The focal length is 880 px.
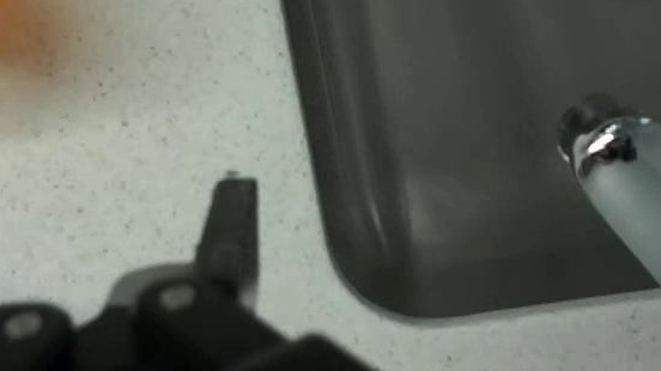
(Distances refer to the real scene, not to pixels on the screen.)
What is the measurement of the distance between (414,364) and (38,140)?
0.610 feet

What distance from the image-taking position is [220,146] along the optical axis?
365mm

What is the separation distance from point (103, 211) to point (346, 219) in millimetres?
152

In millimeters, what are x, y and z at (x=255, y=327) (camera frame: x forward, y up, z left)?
(112, -18, 9)

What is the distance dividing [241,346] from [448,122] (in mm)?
413

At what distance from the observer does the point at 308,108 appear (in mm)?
368

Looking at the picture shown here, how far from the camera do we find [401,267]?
495mm

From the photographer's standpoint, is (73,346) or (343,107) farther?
(343,107)

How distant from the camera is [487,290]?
43.4cm

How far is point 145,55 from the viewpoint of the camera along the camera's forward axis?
1.166 feet

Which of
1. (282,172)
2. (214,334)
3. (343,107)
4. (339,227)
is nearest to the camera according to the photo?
(214,334)

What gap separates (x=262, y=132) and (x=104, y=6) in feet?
0.27

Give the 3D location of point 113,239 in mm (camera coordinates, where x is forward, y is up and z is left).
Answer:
(379, -23, 93)

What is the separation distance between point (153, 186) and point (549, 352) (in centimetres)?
18.1

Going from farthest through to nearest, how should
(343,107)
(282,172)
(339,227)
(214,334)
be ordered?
1. (343,107)
2. (339,227)
3. (282,172)
4. (214,334)

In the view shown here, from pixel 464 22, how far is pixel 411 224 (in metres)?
0.12

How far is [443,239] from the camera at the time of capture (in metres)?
0.51

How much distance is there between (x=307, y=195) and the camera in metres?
0.37

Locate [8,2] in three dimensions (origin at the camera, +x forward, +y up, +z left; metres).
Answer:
(0.352, 0.075, 0.131)

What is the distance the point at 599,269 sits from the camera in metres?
0.43

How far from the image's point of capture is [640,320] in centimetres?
37.5

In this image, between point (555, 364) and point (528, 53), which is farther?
point (528, 53)

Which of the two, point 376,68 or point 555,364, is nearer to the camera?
point 555,364
